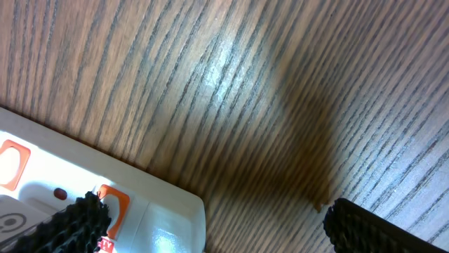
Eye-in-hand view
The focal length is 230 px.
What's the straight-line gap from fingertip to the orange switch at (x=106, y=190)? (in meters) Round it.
About 0.05 m
